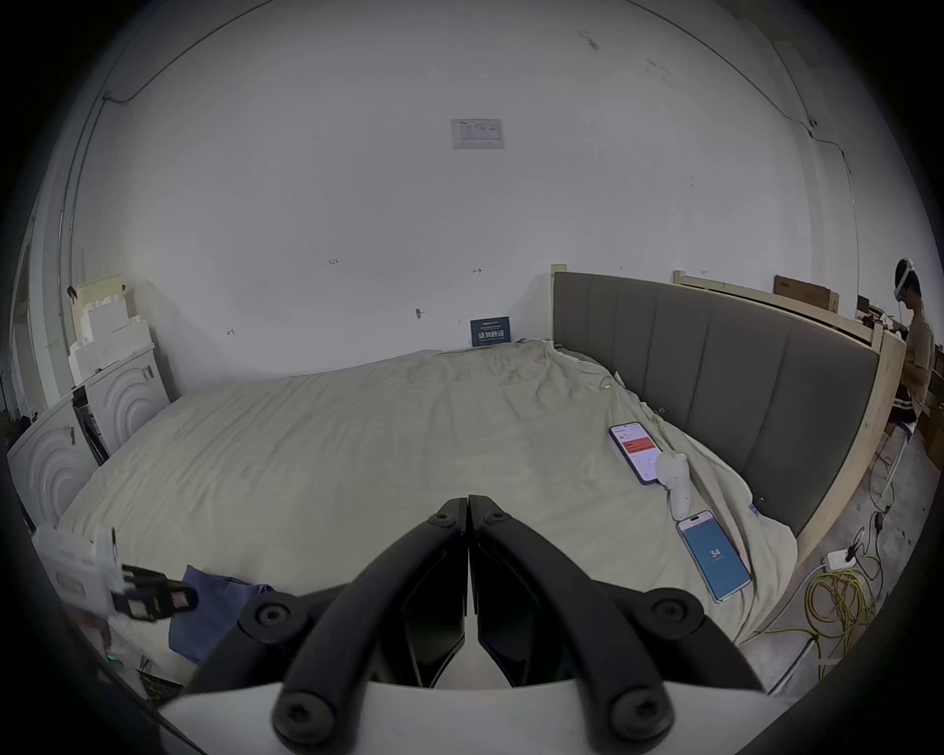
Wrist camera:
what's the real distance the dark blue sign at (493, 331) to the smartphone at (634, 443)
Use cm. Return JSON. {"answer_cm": 86.6}
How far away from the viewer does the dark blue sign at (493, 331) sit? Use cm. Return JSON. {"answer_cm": 125.0}
